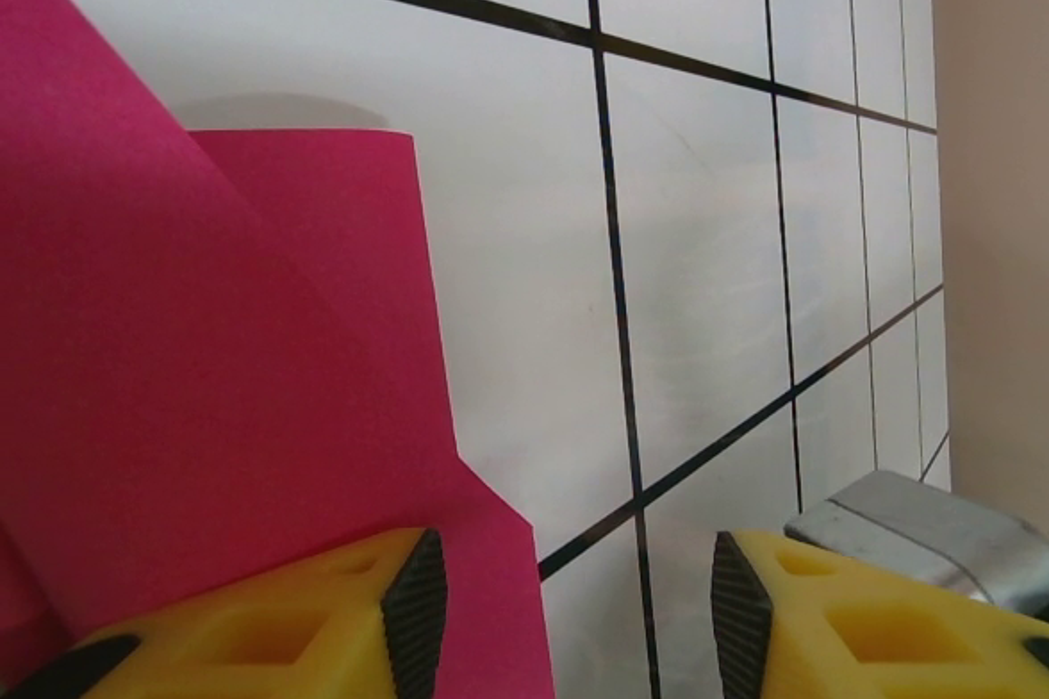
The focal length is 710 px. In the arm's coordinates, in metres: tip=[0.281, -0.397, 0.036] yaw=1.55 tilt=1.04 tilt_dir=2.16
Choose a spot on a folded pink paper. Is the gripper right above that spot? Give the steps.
Folded pink paper: pixel (216, 409)
Going straight down, the gripper lands at: (491, 541)
Offset right in the picture: about -0.039 m
Offset up in the picture: about 0.021 m
Picture right, in the arm's axes = (cos(yaw), sin(yaw)) = (cos(1.55), sin(1.55)) = (0.021, 1.000)
Picture up, in the arm's axes = (-sin(yaw), cos(yaw)) = (-1.000, 0.021)
Move = offset right * picture right + offset up * picture up = -0.039 * (0.021, 1.000) + 0.021 * (-1.000, 0.021) = (-0.022, -0.039) m
Target = tip + move = (0.281, -0.397) + (-0.022, -0.039) = (0.259, -0.436) m
Length of the move = sqrt((-0.022)^2 + (-0.039)^2) = 0.045 m
Lined up (within 0.02 m)? 0.045 >= 0.02, so no
